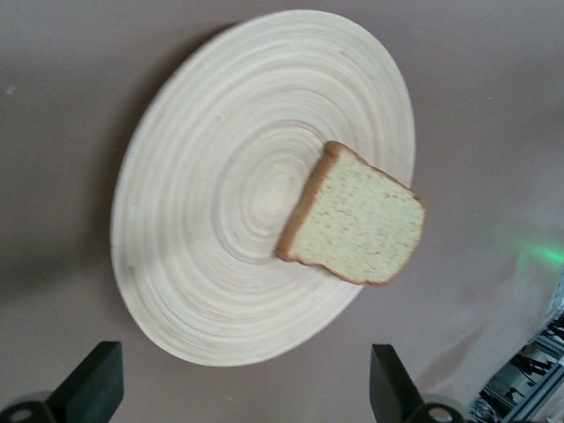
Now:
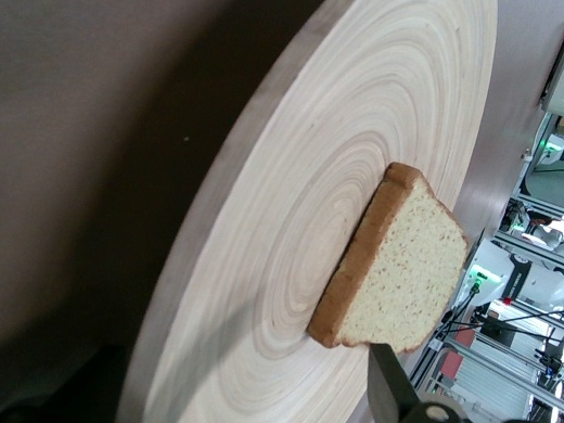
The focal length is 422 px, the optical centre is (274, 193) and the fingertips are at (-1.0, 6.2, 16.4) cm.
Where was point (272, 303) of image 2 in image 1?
[229, 220]
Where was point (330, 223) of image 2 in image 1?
[274, 178]
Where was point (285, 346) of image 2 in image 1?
[254, 256]
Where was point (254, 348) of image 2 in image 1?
[221, 246]
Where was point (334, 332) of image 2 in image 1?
[286, 250]
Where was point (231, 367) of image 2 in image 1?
[200, 248]
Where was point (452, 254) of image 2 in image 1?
[405, 211]
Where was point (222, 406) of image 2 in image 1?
[197, 270]
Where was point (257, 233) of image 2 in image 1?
[197, 172]
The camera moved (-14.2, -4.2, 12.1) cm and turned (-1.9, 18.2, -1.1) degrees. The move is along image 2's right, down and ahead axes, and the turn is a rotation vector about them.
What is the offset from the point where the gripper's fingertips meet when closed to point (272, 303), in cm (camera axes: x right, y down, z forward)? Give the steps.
Match in image 1: (229, 220)
Lens distortion: small
With the camera's turn undone = (229, 220) rotated by (1.9, -18.2, 1.1) degrees = (83, 205)
Disparity in x = 83 - 272 = -189 px
Pixels from centre = 83 - 274 = -191 px
Depth = (focal length * move right - pixels from centre * move ahead) / disparity = (422 * (-14.2) - (-191) * 12.1) / (-189) = (-5992.4 - (-2311.1)) / (-189) = -3681.3 / (-189) = 19.5 cm
Right of the camera = (x - centre x) * depth / focal length = (272 - 274) * 19.5 / 422 = -0.1 cm
Down from the camera = (y - centre y) * depth / focal length = (303 - 193) * 19.5 / 422 = 5.1 cm
Offset = (right, down, depth) - fingertips = (-0.1, 5.1, 19.5) - (-1.0, 6.2, 16.4) = (0.9, -1.1, 3.1) cm
Between the fingers? no
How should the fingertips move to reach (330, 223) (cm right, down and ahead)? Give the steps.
Match in image 1: (274, 178)
Lens distortion: small
With the camera's turn undone = (274, 178) rotated by (1.9, -18.2, 1.1) degrees = (136, 161)
Disparity in x = 136 - 330 = -194 px
Pixels from centre = 136 - 274 = -138 px
Depth = (focal length * move right - pixels from centre * move ahead) / disparity = (422 * (-14.2) - (-138) * 12.1) / (-194) = (-5992.4 - (-1669.8)) / (-194) = -4322.6 / (-194) = 22.3 cm
Right of the camera = (x - centre x) * depth / focal length = (330 - 274) * 22.3 / 422 = 3.0 cm
Down from the camera = (y - centre y) * depth / focal length = (223 - 193) * 22.3 / 422 = 1.6 cm
Offset = (right, down, depth) - fingertips = (3.0, 1.6, 22.3) - (-1.0, 6.2, 16.4) = (4.0, -4.6, 5.9) cm
Between the fingers? no
